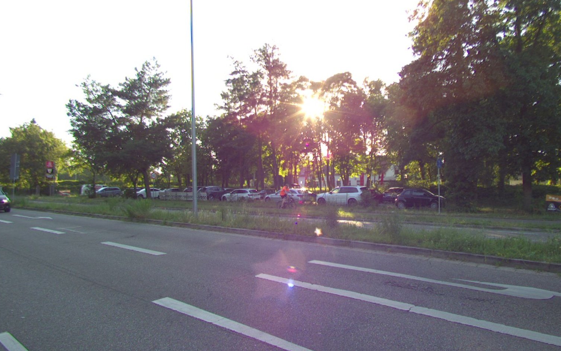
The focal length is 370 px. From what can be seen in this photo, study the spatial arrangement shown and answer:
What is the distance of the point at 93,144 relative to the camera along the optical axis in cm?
3874

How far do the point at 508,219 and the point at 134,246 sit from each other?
18328mm

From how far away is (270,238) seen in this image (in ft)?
33.8

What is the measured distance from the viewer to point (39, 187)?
68.7 metres

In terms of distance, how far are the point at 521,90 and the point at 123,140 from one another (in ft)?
117

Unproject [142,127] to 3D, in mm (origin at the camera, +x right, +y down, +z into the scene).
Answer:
(-14296, -4794, 39281)

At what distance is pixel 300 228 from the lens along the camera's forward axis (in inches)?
399

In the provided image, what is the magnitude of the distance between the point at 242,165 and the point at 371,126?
71.4ft

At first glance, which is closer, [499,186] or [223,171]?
[499,186]

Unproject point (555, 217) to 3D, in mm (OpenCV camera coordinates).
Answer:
(14102, 2079, 18306)

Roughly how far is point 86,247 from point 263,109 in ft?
138

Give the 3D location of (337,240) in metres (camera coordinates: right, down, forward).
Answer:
(1.38, 1.53, 8.86)

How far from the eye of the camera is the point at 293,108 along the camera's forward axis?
170ft

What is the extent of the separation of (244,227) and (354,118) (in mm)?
39483

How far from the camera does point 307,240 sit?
9457 millimetres

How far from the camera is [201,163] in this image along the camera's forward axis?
195ft

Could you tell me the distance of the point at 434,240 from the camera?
26.4 ft

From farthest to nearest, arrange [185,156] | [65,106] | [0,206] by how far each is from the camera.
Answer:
[185,156], [65,106], [0,206]

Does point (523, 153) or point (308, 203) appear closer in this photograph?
point (523, 153)

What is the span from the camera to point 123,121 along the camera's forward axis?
40.1m

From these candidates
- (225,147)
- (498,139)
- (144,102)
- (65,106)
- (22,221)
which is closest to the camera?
(22,221)

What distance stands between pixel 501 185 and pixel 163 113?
126ft

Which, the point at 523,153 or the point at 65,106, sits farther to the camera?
the point at 65,106
